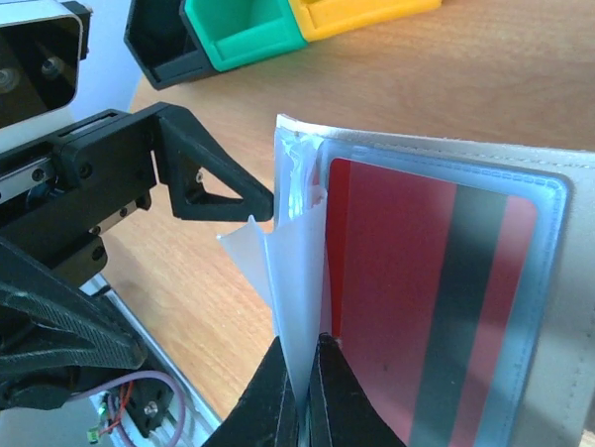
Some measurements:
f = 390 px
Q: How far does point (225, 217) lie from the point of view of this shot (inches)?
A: Approximately 8.3 in
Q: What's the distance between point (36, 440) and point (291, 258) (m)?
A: Approximately 0.699 m
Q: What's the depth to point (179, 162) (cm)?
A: Approximately 20.9 cm
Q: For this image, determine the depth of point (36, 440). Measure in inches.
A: Approximately 22.8 in
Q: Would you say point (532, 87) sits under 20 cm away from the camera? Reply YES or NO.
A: NO
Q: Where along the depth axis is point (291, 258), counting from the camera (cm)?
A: Approximately 8.6 cm
